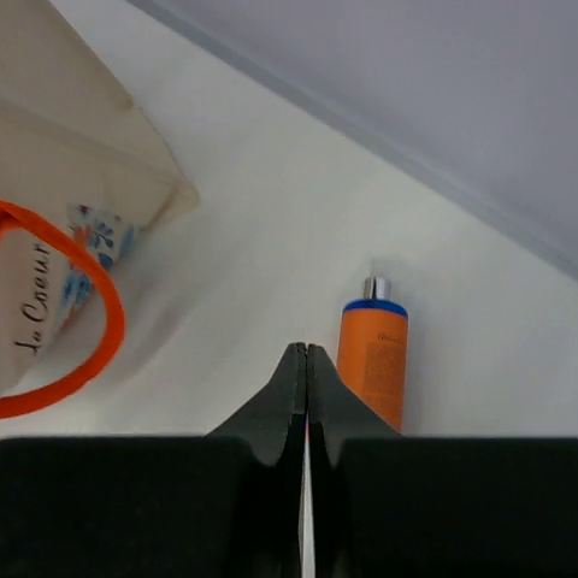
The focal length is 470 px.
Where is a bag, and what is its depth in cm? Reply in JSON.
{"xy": [37, 131], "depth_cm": 29.7}
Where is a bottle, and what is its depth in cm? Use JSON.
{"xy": [375, 324], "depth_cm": 36.9}
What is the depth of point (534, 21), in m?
0.311
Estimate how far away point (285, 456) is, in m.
0.069
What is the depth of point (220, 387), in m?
0.411
